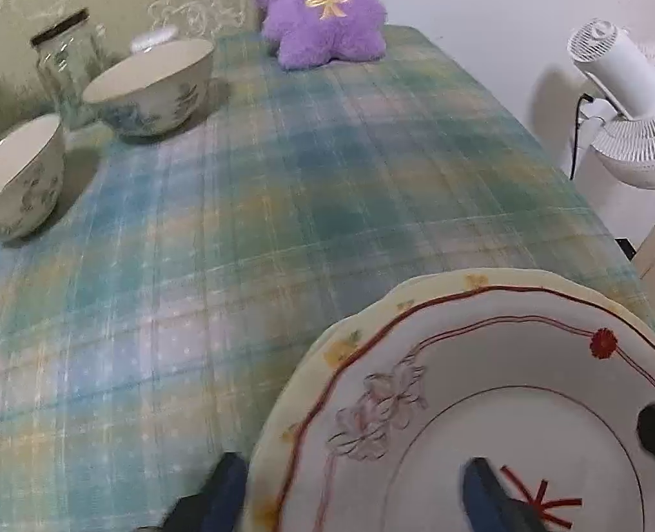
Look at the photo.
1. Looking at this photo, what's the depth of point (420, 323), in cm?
13.8 cm
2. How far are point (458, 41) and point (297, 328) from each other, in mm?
574 mm
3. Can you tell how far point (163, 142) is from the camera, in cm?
32.9 cm
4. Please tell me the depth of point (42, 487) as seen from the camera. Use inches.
5.9 in
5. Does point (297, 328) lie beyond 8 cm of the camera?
yes
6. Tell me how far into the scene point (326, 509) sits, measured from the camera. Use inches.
4.1 in
